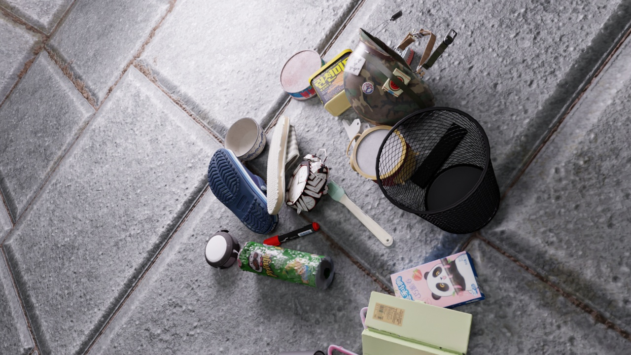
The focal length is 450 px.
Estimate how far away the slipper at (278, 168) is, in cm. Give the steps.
Opposite edges: (287, 116), (274, 214)
True size across the line of sight ~ 24.0 cm
Apparent size = sqrt((287 - 274)**2 + (214 - 116)**2) = 99 px
Depth = focal length * true size / apparent size = 450 * 24.0 / 99 = 109.1 cm
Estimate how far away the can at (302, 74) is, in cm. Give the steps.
Opposite edges: (302, 50), (302, 100)
True size across the line of sight ~ 13.2 cm
Apparent size = 100 - 50 = 50 px
Depth = focal length * true size / apparent size = 450 * 13.2 / 50 = 118.8 cm
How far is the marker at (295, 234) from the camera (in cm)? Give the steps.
Opposite edges: (265, 244), (319, 225)
True size across the line of sight ~ 13.3 cm
Apparent size = sqrt((319 - 265)**2 + (244 - 225)**2) = 57 px
Depth = focal length * true size / apparent size = 450 * 13.3 / 57 = 105.0 cm
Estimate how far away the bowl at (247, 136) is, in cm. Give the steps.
Opposite edges: (259, 124), (234, 154)
True size across the line of sight ~ 10.3 cm
Apparent size = sqrt((259 - 234)**2 + (154 - 124)**2) = 39 px
Depth = focal length * true size / apparent size = 450 * 10.3 / 39 = 118.8 cm
